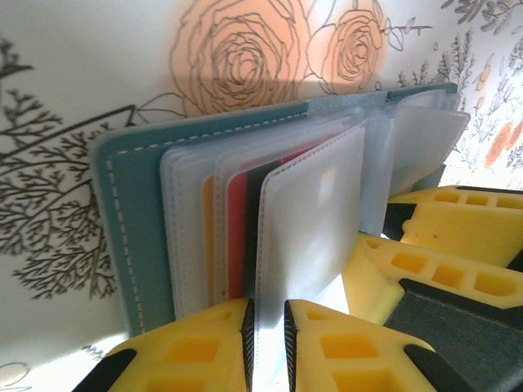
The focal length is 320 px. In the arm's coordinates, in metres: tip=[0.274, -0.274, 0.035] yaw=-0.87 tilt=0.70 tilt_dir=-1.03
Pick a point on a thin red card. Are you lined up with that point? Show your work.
Thin red card: pixel (235, 237)
Spot straight below the gripper: (264, 307)
Offset right in the picture ≈ -0.006 m
Offset up in the picture ≈ 0.027 m
Picture right, in the arm's axes = (cos(yaw), sin(yaw)) = (cos(-0.87), sin(-0.87)) = (0.645, -0.764)
Picture up, in the arm's axes = (-sin(yaw), cos(yaw)) = (0.764, 0.645)
Move = offset right × picture right + offset up × picture up = -0.006 × (0.645, -0.764) + 0.027 × (0.764, 0.645) = (0.017, 0.022) m
New position = tip + move = (0.274, -0.274) + (0.017, 0.022) = (0.291, -0.252) m
Distance to move = √(0.017² + 0.022²) = 0.028 m
Lined up (within 0.02 m)? 0.028 ≥ 0.02, so no
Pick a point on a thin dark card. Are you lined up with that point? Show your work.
Thin dark card: pixel (255, 221)
Spot straight below the gripper: (264, 307)
Offset right in the picture ≈ 0.000 m
Offset up in the picture ≈ 0.028 m
Picture right, in the arm's axes = (cos(yaw), sin(yaw)) = (cos(-0.87), sin(-0.87)) = (0.645, -0.764)
Picture up, in the arm's axes = (-sin(yaw), cos(yaw)) = (0.764, 0.645)
Move = offset right × picture right + offset up × picture up = 0.000 × (0.645, -0.764) + 0.028 × (0.764, 0.645) = (0.021, 0.018) m
New position = tip + move = (0.274, -0.274) + (0.021, 0.018) = (0.295, -0.256) m
Distance to move = √(0.021² + 0.018²) = 0.028 m
Lined up (within 0.02 m)? 0.028 ≥ 0.02, so no
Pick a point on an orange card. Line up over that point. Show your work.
Orange card: pixel (208, 246)
Spot straight below the gripper: (264, 307)
Offset right in the picture ≈ -0.012 m
Offset up in the picture ≈ 0.026 m
Picture right, in the arm's axes = (cos(yaw), sin(yaw)) = (cos(-0.87), sin(-0.87)) = (0.645, -0.764)
Picture up, in the arm's axes = (-sin(yaw), cos(yaw)) = (0.764, 0.645)
Move = offset right × picture right + offset up × picture up = -0.012 × (0.645, -0.764) + 0.026 × (0.764, 0.645) = (0.012, 0.026) m
New position = tip + move = (0.274, -0.274) + (0.012, 0.026) = (0.286, -0.248) m
Distance to move = √(0.012² + 0.026²) = 0.029 m
Lined up already (within 0.02 m)? 0.029 ≥ 0.02, so no
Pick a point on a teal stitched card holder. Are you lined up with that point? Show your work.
Teal stitched card holder: pixel (135, 229)
Spot straight below the gripper: (264, 307)
Offset right in the picture ≈ -0.026 m
Offset up in the picture ≈ 0.034 m
Picture right, in the arm's axes = (cos(yaw), sin(yaw)) = (cos(-0.87), sin(-0.87)) = (0.645, -0.764)
Picture up, in the arm's axes = (-sin(yaw), cos(yaw)) = (0.764, 0.645)
Move = offset right × picture right + offset up × picture up = -0.026 × (0.645, -0.764) + 0.034 × (0.764, 0.645) = (0.009, 0.042) m
New position = tip + move = (0.274, -0.274) + (0.009, 0.042) = (0.283, -0.232) m
Distance to move = √(0.009² + 0.042²) = 0.043 m
Lined up (within 0.02 m)? 0.043 ≥ 0.02, so no
